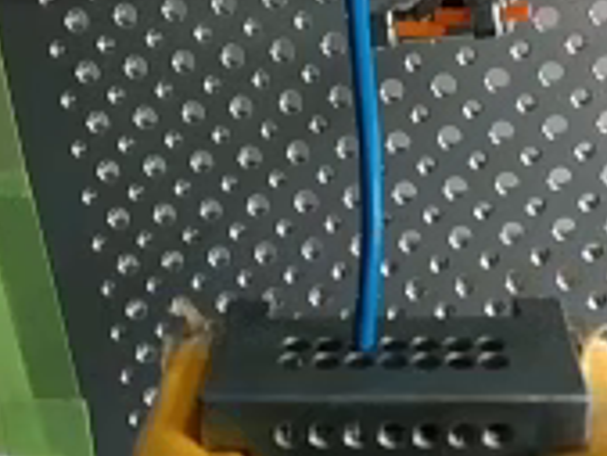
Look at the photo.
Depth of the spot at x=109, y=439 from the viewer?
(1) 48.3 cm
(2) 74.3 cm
1
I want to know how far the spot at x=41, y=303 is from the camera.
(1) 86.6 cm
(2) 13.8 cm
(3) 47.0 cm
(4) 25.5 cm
3
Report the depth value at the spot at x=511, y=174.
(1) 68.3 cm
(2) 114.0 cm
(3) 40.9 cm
3
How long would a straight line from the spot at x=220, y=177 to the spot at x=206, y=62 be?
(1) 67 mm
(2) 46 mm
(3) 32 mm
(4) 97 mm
2
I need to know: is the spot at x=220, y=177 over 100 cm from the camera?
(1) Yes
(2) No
2
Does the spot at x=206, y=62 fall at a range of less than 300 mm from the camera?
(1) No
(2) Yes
1
